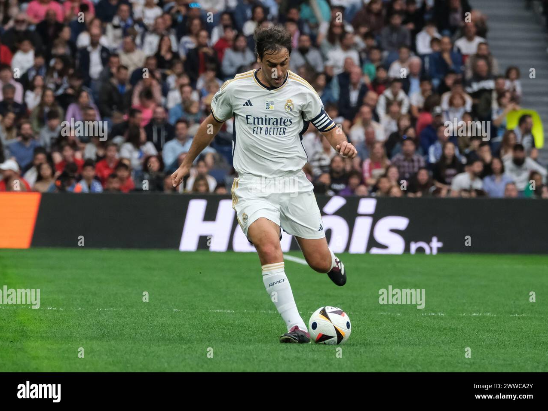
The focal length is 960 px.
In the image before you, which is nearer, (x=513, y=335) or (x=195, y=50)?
(x=513, y=335)

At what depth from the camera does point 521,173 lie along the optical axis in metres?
18.3

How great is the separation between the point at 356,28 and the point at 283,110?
13.6m

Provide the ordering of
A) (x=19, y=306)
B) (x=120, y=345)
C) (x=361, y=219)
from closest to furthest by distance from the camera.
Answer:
(x=120, y=345) < (x=19, y=306) < (x=361, y=219)

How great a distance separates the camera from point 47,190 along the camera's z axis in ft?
55.0

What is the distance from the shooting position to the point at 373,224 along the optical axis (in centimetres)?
1625

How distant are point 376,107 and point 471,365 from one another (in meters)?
13.0

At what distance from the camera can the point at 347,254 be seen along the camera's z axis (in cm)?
1601

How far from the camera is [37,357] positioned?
6545mm

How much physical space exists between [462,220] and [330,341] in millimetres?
9573

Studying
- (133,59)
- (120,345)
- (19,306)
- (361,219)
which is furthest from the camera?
(133,59)

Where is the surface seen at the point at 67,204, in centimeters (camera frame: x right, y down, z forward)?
(-343, -2, 1595)

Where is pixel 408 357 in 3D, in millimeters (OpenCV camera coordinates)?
(950, 1069, 6757)

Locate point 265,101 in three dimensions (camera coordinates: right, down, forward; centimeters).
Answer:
(-7, -83, 767)

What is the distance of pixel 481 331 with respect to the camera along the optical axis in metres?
8.32

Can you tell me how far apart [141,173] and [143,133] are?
1021mm

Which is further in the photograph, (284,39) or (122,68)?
(122,68)

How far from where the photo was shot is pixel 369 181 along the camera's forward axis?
17.6 metres

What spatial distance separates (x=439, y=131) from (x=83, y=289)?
953cm

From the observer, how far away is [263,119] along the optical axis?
7.71 metres

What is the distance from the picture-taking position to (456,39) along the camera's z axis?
20.9 metres

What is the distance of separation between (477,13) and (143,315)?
14491mm
